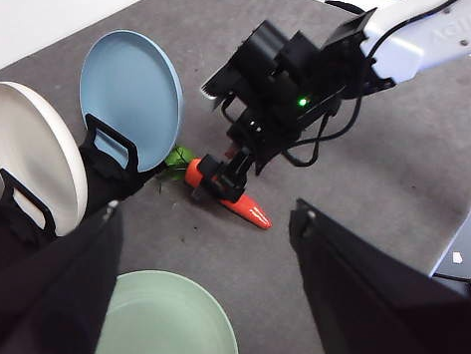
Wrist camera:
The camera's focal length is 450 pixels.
Sideways and up-down adjustment to point the claw at the green plate at pixel column 162, row 317, in mm? Tell me briefly.
Answer:
Move 52 mm left and 311 mm down.
depth of the green plate at pixel column 162, row 317
Use mm. Tell me briefly.
Answer:
The green plate at pixel column 162, row 317 sits about 510 mm away.
